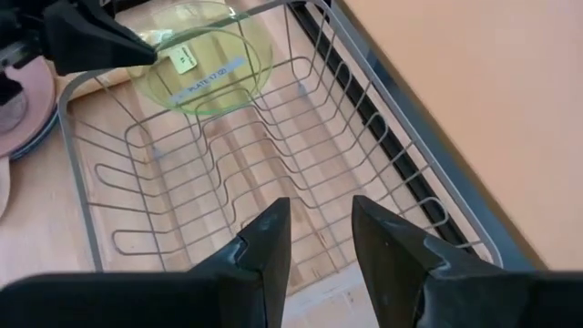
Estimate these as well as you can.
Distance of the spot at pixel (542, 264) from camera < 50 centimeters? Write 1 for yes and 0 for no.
1
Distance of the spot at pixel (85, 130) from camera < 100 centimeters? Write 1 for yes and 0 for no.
1
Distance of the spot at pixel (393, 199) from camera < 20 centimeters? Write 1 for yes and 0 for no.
0
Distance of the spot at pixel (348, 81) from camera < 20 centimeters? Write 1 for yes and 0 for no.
0
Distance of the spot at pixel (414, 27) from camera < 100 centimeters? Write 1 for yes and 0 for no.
1
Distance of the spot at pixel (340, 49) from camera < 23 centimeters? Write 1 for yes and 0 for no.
0
